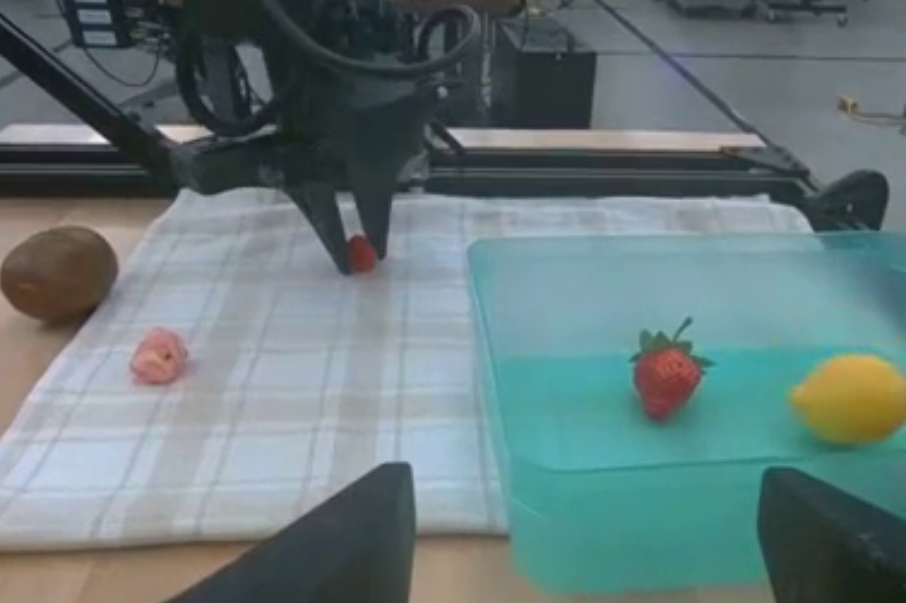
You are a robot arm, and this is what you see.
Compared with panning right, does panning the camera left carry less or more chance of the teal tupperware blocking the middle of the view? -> Less.
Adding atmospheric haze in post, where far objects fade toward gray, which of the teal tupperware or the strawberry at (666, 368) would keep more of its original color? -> The teal tupperware.
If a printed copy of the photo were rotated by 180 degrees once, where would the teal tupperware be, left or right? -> Left.
